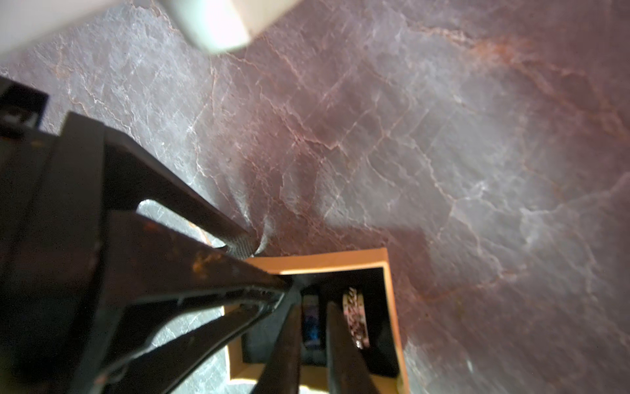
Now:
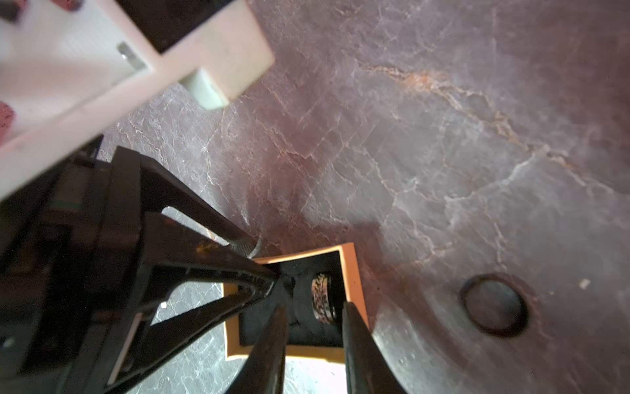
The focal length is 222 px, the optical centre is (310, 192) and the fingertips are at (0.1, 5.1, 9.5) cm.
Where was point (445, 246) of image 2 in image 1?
[518, 270]
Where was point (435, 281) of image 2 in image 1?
[501, 310]
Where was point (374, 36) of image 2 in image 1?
out of view
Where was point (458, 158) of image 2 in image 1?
[544, 160]
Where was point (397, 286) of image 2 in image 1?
[452, 313]
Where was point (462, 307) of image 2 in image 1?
[534, 342]
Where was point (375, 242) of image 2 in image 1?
[424, 260]
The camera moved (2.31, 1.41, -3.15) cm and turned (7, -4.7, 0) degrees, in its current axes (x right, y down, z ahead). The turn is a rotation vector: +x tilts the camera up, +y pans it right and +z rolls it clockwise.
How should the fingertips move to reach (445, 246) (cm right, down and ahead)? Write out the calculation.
Match in image 1: (518, 270)
Lens distortion: small
With the camera's turn undone = (518, 270) rotated by (-7, 4.7, 0) degrees = (569, 311)
Disparity in x = 569 - 445 = 124 px
Pixels from centre = 569 - 310 = 259 px
Depth = (focal length * move right - pixels from centre * move ahead) / disparity = (222 * 2.31 - 259 * (-3.15)) / 124 = (512.82 - (-815.85)) / 124 = 1328.67 / 124 = 10.7 cm
Right of the camera ≈ 6.5 cm
Down from the camera ≈ 2.4 cm
From the fingertips = (right, down, depth) - fingertips = (6.5, 2.4, 10.7) - (0.1, 5.1, 9.5) = (6.4, -2.7, 1.2) cm
Between the fingers? no
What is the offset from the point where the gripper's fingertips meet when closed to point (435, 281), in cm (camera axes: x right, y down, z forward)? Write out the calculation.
Match in image 1: (501, 310)
Lens distortion: small
With the camera's turn undone = (501, 310) rotated by (-7, 4.7, 0) degrees = (553, 360)
Disparity in x = 553 - 435 = 118 px
Pixels from centre = 553 - 310 = 243 px
Depth = (focal length * move right - pixels from centre * move ahead) / disparity = (222 * 2.31 - 243 * (-3.15)) / 118 = (512.82 - (-765.45)) / 118 = 1278.27 / 118 = 10.8 cm
Right of the camera ≈ 6.1 cm
Down from the camera ≈ 4.0 cm
From the fingertips = (right, down, depth) - fingertips = (6.1, 4.0, 10.8) - (0.1, 5.1, 9.5) = (6.0, -1.1, 1.3) cm
Between the fingers? no
